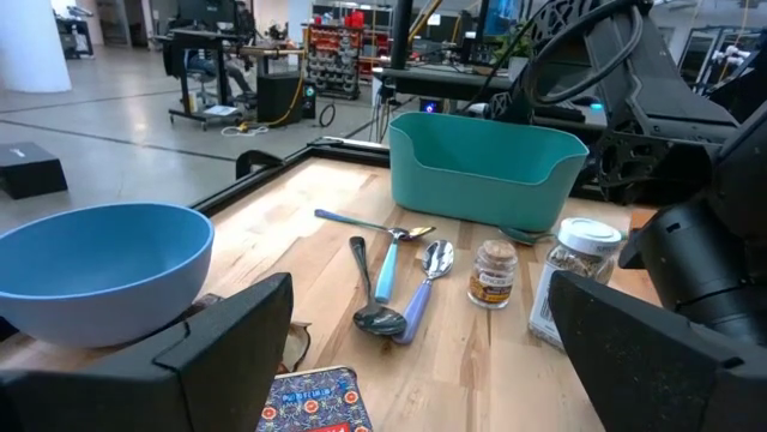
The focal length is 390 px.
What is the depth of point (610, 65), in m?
0.28
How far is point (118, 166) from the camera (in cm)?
314.5
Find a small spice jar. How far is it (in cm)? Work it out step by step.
Location: (491, 281)
Edges: (485, 306), (501, 240)
Size in pixels = √((501 - 485)² + (306 - 240)²) = 68 px
Actual size ≈ 6.4 cm
Distance = focal length × actual size / size in pixels = 390 × 6.4 / 68 = 36.7 cm
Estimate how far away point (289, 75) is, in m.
4.33
